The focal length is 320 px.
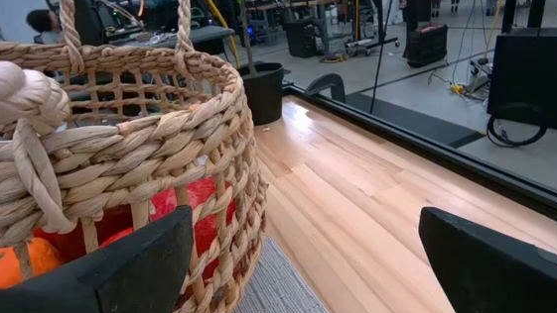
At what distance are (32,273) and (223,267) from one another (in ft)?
0.273

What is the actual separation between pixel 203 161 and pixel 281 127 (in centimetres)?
46.5

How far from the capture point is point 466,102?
2.845 metres

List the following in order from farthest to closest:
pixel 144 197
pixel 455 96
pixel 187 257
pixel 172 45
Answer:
1. pixel 455 96
2. pixel 172 45
3. pixel 144 197
4. pixel 187 257

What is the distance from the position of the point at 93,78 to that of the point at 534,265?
38.9 centimetres

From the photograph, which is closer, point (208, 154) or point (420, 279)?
point (208, 154)

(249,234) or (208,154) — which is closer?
(208,154)

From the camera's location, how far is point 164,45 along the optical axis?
1.029 meters

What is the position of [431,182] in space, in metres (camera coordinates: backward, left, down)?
(-0.376, -0.180, 0.031)

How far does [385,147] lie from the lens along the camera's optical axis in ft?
1.553

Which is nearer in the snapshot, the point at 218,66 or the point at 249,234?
the point at 249,234

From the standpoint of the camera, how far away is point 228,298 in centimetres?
17.9

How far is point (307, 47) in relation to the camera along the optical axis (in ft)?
16.769

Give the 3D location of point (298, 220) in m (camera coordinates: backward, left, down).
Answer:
(-0.353, -0.022, 0.070)

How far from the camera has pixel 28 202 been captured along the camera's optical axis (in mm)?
113

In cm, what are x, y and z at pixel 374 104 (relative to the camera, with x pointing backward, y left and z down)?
(-317.8, -94.9, -51.2)

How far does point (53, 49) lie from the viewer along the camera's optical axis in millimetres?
320

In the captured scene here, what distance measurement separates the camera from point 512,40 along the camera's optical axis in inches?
83.72

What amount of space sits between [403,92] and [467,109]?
769mm

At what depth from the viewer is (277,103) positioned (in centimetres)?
66.8

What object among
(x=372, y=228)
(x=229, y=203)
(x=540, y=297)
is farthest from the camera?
(x=372, y=228)

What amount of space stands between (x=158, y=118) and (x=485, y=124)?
2803mm

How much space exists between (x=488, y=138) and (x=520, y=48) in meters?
0.616
